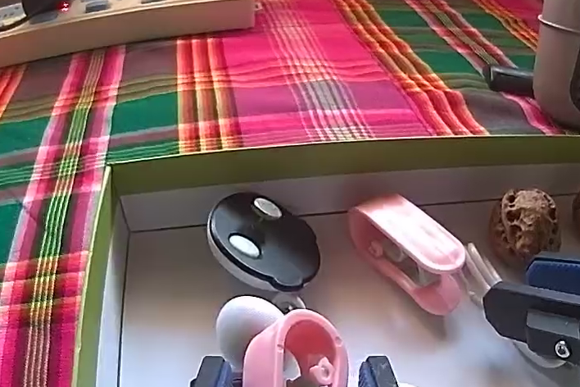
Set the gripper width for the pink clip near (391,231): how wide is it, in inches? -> 1.0 inches
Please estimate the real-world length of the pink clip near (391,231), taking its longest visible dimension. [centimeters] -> 4.6 centimeters
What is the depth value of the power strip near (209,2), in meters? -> 0.310 meters
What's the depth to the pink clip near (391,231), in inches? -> 6.4 inches
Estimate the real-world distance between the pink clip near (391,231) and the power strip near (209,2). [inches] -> 9.2 inches
